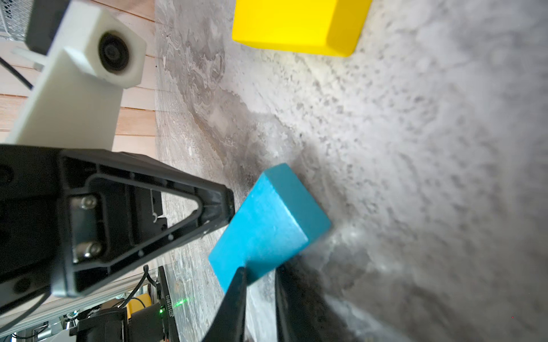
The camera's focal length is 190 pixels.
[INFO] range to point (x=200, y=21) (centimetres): 16.4
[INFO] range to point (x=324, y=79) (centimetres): 7.0
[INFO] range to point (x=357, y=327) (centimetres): 6.6
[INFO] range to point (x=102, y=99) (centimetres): 11.4
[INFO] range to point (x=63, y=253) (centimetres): 9.2
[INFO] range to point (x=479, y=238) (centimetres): 4.2
